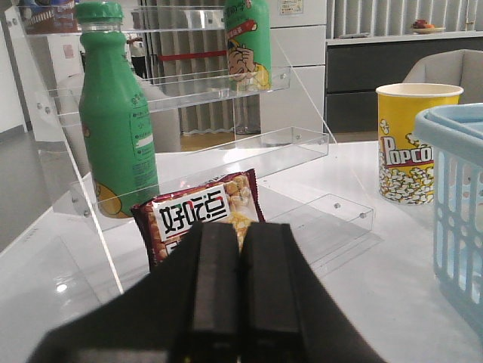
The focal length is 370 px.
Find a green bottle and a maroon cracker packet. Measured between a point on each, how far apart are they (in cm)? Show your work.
Green bottle: pixel (115, 128), depth ≈ 35.0 cm
Maroon cracker packet: pixel (202, 215), depth ≈ 37.0 cm
Gap in the image plane ≈ 11.7 cm
Depth gap = 37.0 − 35.0 = 2.0 cm
Distance = √(gap in the image plane² + depth gap²) = √(11.7² + 2.0²) = 11.9 cm
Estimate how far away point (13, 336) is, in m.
0.368
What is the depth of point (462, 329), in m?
0.345
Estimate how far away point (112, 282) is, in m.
0.443
